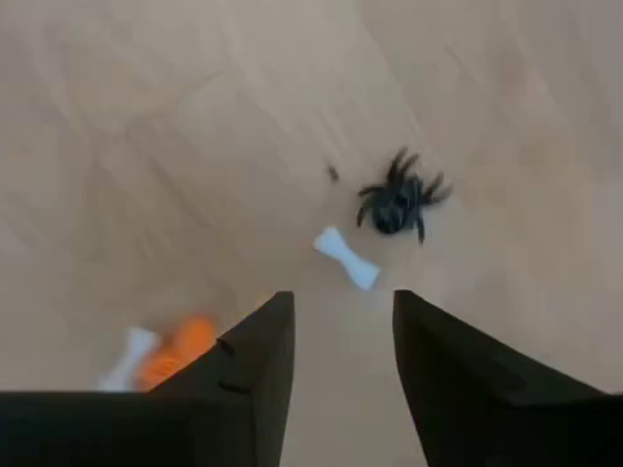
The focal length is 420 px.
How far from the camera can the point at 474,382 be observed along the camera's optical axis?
6.6 centimetres

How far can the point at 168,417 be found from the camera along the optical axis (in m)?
0.034

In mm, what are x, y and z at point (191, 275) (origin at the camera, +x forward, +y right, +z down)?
(146, -42, 15)

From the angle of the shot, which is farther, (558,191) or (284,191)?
(558,191)

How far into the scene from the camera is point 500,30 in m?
0.156

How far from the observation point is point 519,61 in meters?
0.159

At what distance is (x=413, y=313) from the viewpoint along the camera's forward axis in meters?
0.090

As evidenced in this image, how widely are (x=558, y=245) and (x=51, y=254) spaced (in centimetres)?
19.0

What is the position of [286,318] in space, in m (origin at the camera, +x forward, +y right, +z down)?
(0.086, -0.005, 0.017)

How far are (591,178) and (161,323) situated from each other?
176 mm

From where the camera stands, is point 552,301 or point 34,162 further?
point 552,301

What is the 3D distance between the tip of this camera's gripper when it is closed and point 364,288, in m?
0.050

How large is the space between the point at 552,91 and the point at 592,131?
0.080 ft

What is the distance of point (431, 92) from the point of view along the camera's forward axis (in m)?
0.154

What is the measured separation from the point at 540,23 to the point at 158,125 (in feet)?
0.473

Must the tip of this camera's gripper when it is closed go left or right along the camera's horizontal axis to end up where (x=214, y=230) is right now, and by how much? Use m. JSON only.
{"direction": "left", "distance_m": 0.041}

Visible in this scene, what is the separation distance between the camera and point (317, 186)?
0.150 m

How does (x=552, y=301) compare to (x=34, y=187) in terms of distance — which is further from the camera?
(x=552, y=301)

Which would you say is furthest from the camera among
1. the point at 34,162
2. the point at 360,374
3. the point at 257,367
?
the point at 360,374

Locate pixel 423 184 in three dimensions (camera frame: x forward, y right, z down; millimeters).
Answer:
(158, 42, -18)

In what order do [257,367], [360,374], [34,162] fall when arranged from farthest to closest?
[360,374]
[34,162]
[257,367]

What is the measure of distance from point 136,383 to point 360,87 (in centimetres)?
12.9

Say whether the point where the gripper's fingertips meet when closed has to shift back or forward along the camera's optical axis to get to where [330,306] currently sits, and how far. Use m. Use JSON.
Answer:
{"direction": "forward", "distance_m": 0.048}

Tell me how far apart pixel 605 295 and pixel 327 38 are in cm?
15.5

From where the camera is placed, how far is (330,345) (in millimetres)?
159

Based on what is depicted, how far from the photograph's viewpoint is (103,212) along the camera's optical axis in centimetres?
13.8

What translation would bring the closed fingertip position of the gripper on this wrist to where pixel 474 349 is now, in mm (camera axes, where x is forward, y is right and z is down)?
(-36, 21, 1)
